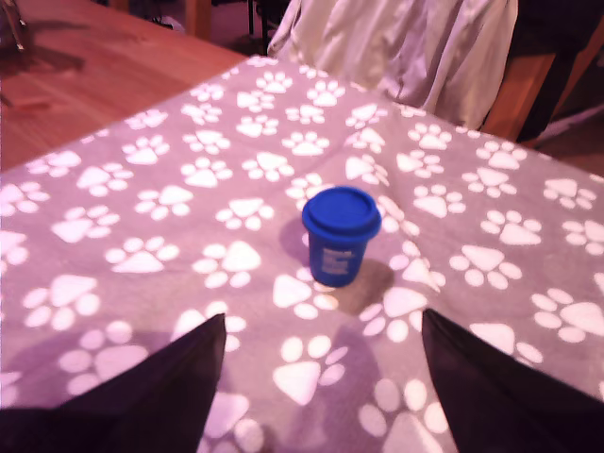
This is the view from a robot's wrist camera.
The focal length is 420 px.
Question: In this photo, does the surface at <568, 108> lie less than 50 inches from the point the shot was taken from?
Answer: no

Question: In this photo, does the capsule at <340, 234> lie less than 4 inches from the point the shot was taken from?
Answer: no

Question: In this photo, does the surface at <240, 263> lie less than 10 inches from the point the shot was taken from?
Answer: yes

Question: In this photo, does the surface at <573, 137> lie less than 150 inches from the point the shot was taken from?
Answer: yes

